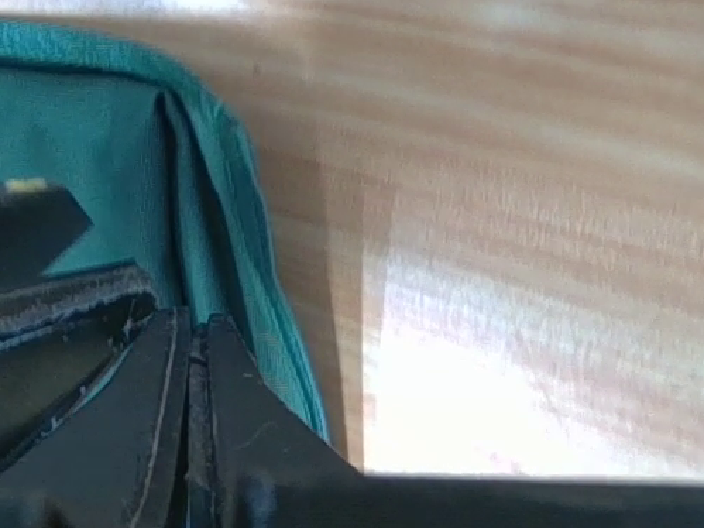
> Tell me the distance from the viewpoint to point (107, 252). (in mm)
Seen from the camera, point (107, 252) lies at a depth of 184 millimeters.
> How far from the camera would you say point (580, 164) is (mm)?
Along the camera's viewing axis, point (580, 164) is 133 millimeters out.
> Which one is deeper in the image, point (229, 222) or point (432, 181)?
Between point (432, 181) and point (229, 222), the object deeper in the scene is point (229, 222).
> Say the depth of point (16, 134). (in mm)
From the lens, point (16, 134) is about 187 millimeters away.
